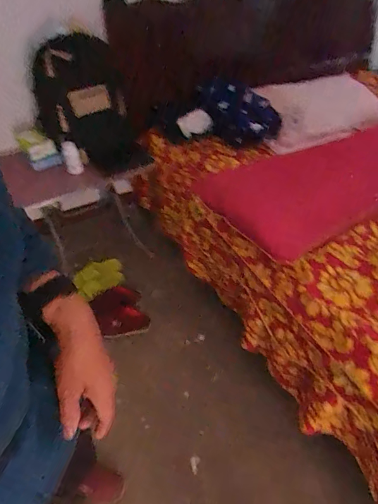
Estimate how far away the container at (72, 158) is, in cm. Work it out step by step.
Edges: (67, 140), (77, 175)
Real span ≈ 13.4 cm
Apparent span = √((77 - 67)² + (175 - 140)²) = 36 px
Focal length ≈ 360 px
Depth = focal length · real span / apparent span = 360 · 13.4 / 36 = 134.0 cm
